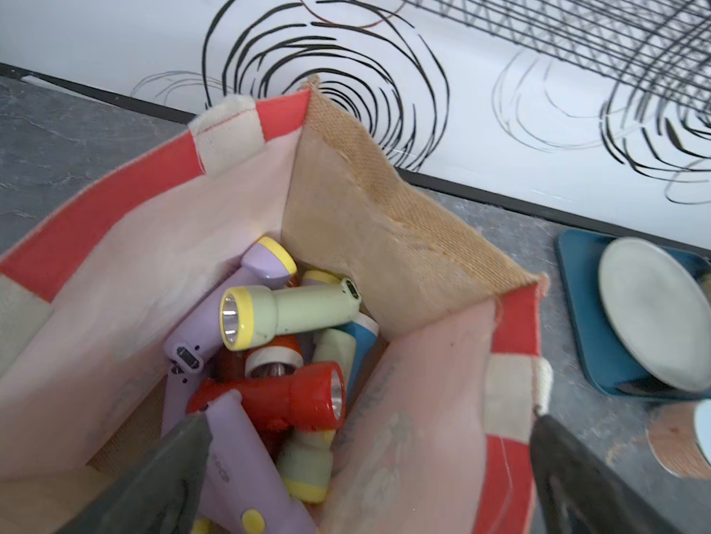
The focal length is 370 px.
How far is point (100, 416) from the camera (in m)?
0.265
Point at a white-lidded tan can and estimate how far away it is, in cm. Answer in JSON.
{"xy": [697, 437], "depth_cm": 40.5}
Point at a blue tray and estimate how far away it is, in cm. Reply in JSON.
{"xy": [609, 366], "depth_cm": 48.0}
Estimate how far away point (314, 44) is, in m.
0.417
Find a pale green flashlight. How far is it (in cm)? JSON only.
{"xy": [260, 314], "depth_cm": 28.1}
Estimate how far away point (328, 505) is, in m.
0.280
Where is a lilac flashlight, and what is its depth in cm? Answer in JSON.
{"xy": [268, 265], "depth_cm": 32.9}
